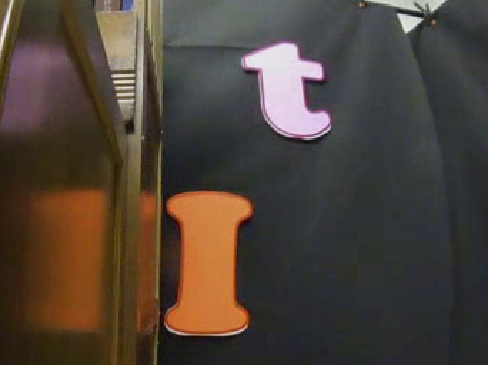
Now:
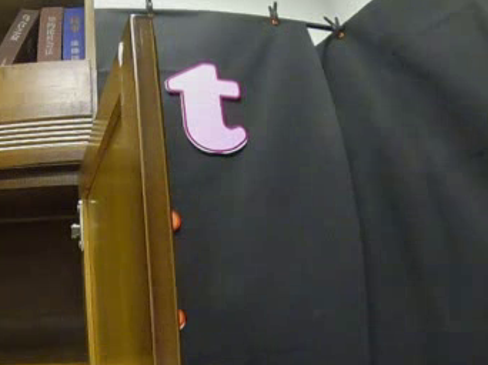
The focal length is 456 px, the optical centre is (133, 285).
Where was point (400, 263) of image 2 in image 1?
out of view
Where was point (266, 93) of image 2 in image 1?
[352, 78]
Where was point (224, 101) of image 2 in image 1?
[307, 83]
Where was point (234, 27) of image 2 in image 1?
[318, 8]
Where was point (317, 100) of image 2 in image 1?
[408, 89]
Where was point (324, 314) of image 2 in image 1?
[404, 330]
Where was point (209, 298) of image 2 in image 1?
[278, 302]
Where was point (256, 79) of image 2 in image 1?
[341, 62]
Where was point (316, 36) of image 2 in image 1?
[406, 22]
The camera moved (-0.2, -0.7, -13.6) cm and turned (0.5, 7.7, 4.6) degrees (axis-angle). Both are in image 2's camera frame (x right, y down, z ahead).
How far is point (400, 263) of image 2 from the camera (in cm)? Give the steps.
Same point in image 1: out of view, so can't triangulate
Depth ≈ 101.2 cm
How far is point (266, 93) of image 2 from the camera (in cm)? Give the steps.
Same point in image 1: (352, 78)
Lens distortion: too large to triangulate
Depth ≈ 117.3 cm
